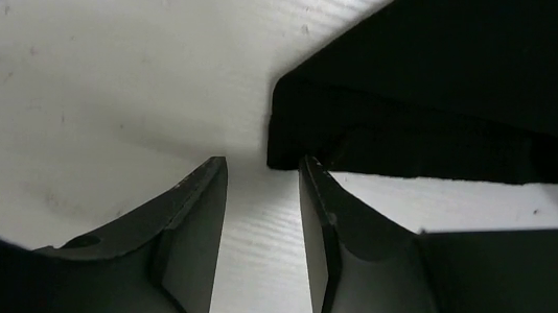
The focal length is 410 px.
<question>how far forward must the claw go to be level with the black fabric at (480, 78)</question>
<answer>Still 3 cm.</answer>
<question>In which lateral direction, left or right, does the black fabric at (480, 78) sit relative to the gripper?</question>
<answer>The answer is right.</answer>
